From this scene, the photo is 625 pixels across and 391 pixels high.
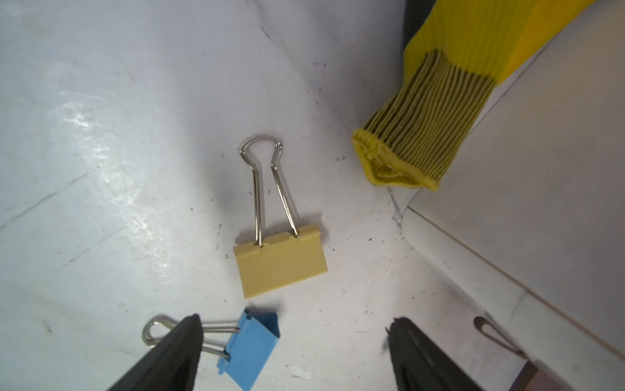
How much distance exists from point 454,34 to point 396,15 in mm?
32

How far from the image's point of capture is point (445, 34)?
0.10 metres

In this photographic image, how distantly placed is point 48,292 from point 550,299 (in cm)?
23.2

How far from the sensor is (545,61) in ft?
0.50

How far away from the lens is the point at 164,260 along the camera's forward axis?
124 millimetres

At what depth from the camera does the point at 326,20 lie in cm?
10.7

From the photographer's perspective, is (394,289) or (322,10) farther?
(394,289)

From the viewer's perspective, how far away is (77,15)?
3.06 inches

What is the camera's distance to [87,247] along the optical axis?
4.23 inches

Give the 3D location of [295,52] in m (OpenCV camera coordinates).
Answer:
(-0.008, -0.061, 0.107)

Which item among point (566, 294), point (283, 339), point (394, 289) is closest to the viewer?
point (566, 294)

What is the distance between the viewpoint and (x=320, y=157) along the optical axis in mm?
132

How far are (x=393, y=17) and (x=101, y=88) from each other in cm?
13.2

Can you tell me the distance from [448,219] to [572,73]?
9.8 centimetres

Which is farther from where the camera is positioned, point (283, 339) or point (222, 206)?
point (283, 339)

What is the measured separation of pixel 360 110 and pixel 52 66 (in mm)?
131

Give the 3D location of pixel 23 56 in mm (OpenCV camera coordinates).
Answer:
(-102, -46, 77)

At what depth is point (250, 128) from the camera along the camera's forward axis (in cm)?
11.3

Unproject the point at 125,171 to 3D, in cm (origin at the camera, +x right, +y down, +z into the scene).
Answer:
(-8.5, -1.0, 10.1)

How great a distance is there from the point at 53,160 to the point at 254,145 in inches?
3.24

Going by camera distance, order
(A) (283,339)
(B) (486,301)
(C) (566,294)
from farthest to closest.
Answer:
(A) (283,339)
(B) (486,301)
(C) (566,294)

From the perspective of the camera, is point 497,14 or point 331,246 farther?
point 331,246

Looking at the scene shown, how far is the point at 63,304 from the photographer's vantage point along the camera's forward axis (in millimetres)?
113
